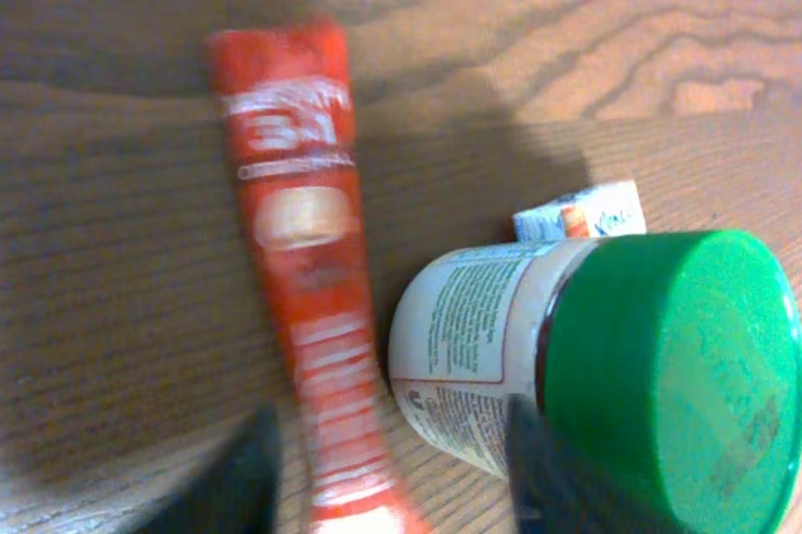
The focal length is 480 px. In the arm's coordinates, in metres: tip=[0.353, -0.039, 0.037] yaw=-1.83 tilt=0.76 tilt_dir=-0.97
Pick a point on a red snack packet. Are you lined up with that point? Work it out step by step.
Red snack packet: at (281, 79)
Going straight down, the gripper lands at: (297, 407)
Error right in the image ~ -0.013 m
Error up in the image ~ 0.087 m
Image right, in the arm's axes = (cos(yaw), sin(yaw)) = (cos(-1.83), sin(-1.83)) = (-0.256, -0.967)
Image up, in the arm's axes = (-sin(yaw), cos(yaw)) = (0.967, -0.256)
Move = error right * image right + error up * image up = -0.013 * (-0.256, -0.967) + 0.087 * (0.967, -0.256) = (0.087, -0.010) m
New position = tip + move = (0.353, -0.039) + (0.087, -0.010) = (0.440, -0.049) m
Distance to move = sqrt(0.087**2 + (-0.010)**2) = 0.088 m
Lined up (within 0.02 m)? 0.088 >= 0.02, so no
